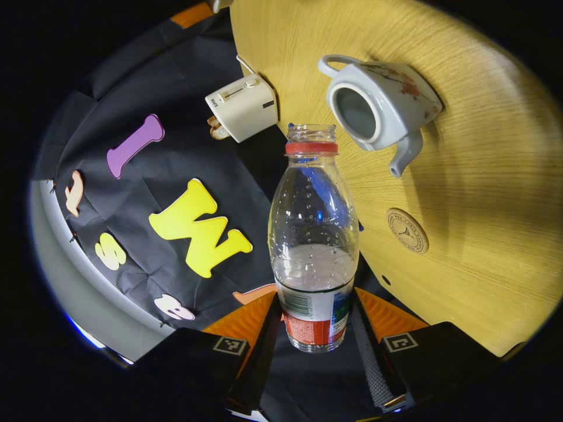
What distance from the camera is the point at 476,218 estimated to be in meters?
0.094

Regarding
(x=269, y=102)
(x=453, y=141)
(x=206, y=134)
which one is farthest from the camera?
(x=206, y=134)

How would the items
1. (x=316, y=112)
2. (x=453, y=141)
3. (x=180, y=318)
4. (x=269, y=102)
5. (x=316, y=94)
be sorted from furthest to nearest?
(x=180, y=318) → (x=269, y=102) → (x=316, y=112) → (x=316, y=94) → (x=453, y=141)

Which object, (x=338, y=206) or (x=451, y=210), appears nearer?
(x=338, y=206)

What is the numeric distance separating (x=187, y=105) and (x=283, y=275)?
81.6 centimetres

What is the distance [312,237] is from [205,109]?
750 millimetres

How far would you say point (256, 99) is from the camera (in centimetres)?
36.2

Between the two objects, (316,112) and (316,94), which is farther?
(316,112)

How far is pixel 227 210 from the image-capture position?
65.6 centimetres

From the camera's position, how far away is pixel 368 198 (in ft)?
1.050

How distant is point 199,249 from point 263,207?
32.8 cm

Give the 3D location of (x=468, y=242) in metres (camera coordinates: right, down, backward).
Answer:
(0.184, 0.035, -0.114)

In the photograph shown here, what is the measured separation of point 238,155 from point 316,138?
58.8cm

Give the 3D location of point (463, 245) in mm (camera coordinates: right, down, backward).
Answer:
(188, 41, -124)

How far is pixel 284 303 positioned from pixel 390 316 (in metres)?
0.069

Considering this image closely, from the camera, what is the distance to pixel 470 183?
0.086m

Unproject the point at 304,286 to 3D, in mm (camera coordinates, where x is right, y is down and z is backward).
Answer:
(11, 47, -96)

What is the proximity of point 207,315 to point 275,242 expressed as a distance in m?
0.931

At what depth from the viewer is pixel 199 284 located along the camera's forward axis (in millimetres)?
712

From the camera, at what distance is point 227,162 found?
627 millimetres

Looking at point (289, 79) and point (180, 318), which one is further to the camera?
point (180, 318)

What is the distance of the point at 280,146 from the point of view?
24.65 inches

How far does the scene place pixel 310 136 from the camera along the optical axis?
3.60 inches
